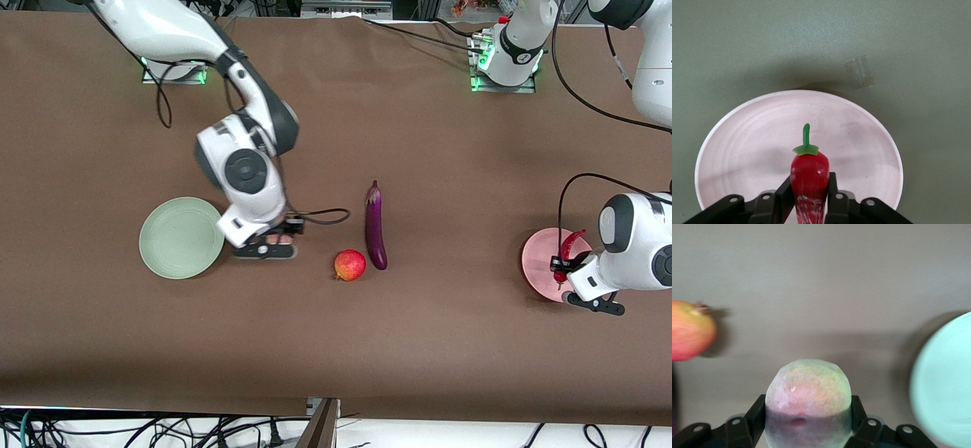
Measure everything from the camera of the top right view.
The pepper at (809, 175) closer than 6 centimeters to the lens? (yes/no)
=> No.
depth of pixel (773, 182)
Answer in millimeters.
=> Approximately 193 millimeters.
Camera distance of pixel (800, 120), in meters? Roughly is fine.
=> Its depth is about 0.17 meters.
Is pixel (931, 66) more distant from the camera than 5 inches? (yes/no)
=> Yes.
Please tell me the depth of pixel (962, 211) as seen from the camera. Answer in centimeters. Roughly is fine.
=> Maybe 22 centimeters.
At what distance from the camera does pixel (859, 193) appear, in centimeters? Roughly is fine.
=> Close to 20 centimeters.
